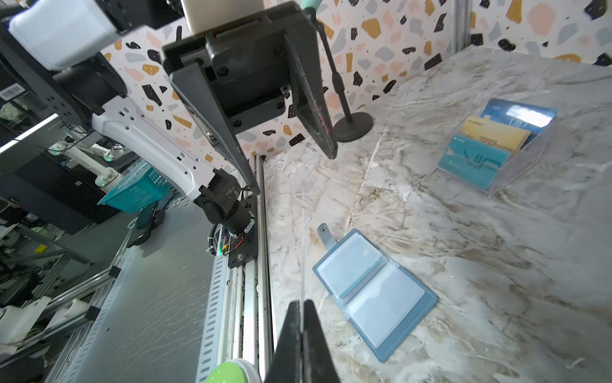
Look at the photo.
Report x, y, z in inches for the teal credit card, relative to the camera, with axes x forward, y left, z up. (13.5, -10.8, 1.7)
